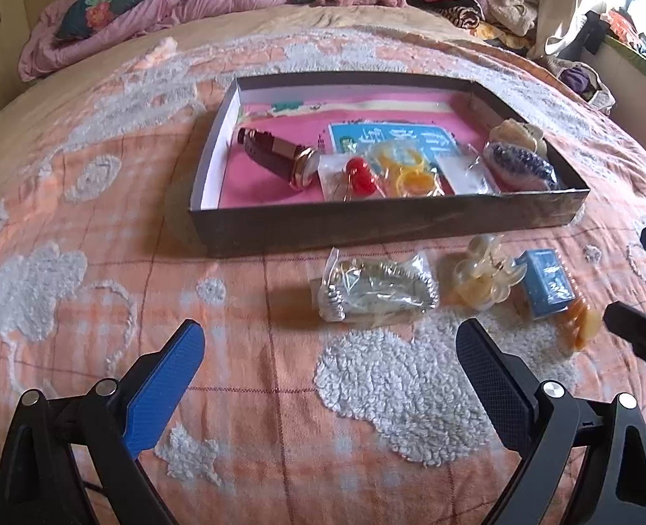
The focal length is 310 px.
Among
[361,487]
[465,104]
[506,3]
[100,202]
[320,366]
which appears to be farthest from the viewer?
[506,3]

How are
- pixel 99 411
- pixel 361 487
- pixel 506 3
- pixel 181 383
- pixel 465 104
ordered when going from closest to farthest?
pixel 99 411
pixel 181 383
pixel 361 487
pixel 465 104
pixel 506 3

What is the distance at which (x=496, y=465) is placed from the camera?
0.379ft

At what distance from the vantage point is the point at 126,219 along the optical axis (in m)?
0.208

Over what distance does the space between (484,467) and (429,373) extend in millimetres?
62

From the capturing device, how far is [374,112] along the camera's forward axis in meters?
0.306

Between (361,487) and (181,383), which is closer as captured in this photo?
(181,383)

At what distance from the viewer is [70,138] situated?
0.310 meters

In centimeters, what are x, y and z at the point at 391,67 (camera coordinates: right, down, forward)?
(11.0, -31.4, 42.3)

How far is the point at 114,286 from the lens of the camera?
169 millimetres

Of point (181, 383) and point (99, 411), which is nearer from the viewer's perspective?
point (99, 411)

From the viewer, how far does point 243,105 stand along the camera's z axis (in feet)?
1.024

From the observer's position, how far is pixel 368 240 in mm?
191

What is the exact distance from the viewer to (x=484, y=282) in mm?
160

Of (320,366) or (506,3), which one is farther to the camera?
(506,3)

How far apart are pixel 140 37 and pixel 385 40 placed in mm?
1084

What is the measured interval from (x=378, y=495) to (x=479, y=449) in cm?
5.5

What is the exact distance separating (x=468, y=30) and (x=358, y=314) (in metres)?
1.681

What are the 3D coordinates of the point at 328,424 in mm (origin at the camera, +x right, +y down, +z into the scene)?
(2, 77, 134)

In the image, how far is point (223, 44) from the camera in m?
0.543

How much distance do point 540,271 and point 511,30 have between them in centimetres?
174.9

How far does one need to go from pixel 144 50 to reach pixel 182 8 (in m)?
0.491

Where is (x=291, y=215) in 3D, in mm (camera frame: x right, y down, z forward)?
(-17, -25, 167)
